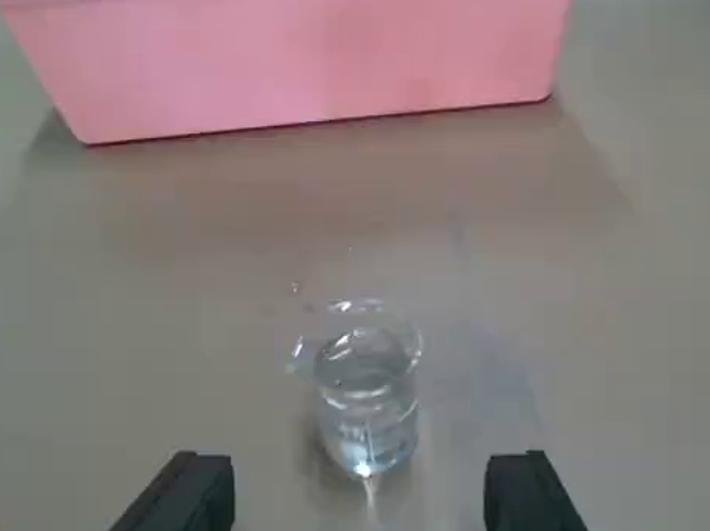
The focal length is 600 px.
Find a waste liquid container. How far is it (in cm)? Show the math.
Pixel: (289, 22)
Edge pixels: (8, 25), (564, 25)
Size in pixels = 564 - 8 = 556 px
Physical size ≈ 30.1 cm
Depth = focal length × physical size / size in pixels = 600 × 30.1 / 556 = 32.5 cm
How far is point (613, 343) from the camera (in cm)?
23.6
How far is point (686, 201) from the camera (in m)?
0.298
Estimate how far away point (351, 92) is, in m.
0.357
